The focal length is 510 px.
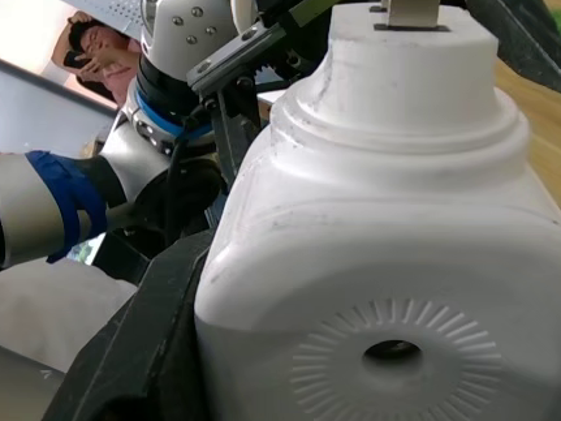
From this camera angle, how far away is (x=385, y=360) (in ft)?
0.24

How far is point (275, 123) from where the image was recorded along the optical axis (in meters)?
0.08

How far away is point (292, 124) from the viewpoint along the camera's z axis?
0.234 ft

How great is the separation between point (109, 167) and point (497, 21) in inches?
10.28

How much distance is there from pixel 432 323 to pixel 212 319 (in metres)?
0.03

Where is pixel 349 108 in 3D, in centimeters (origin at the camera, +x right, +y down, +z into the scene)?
(0.9, -1.3, 6.4)

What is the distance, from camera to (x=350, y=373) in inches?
2.87

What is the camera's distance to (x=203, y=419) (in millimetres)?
76

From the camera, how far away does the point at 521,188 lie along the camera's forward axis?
2.55 inches

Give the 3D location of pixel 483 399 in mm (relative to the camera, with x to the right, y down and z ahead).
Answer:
(29, 27, 72)

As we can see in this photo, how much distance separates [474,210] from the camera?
0.199ft

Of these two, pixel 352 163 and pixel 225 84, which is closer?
pixel 352 163

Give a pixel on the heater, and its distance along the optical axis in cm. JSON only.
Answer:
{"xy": [401, 262], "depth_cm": 6.1}

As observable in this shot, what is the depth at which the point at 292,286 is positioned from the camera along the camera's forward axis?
2.50 inches

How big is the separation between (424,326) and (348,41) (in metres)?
0.04

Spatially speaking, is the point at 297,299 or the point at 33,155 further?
the point at 33,155

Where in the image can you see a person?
(102, 55)

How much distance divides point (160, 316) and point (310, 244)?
0.02m

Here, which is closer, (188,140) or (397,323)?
(397,323)
